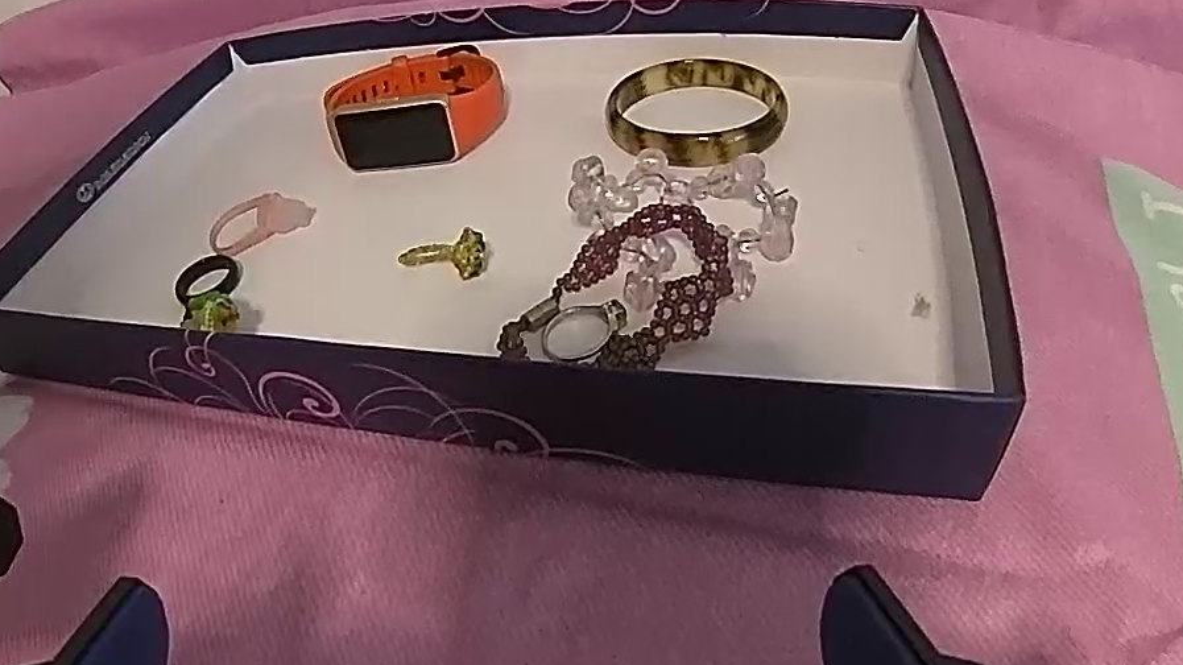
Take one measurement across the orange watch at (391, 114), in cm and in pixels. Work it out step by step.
Actual size ≈ 6.2 cm
Endpoints: (327, 126), (503, 95)
Size in pixels = √((503 − 327)² + (126 − 95)²) = 179 px
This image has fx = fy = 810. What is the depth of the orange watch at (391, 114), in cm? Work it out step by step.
Depth = focal length × actual size ÷ size in pixels = 810 × 6.2 ÷ 179 = 28.1 cm
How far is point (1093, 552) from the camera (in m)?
0.13
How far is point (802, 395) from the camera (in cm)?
13.7
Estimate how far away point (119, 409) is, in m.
0.22
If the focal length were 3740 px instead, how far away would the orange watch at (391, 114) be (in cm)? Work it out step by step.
Depth = focal length × actual size ÷ size in pixels = 3740 × 6.2 ÷ 179 = 129.5 cm
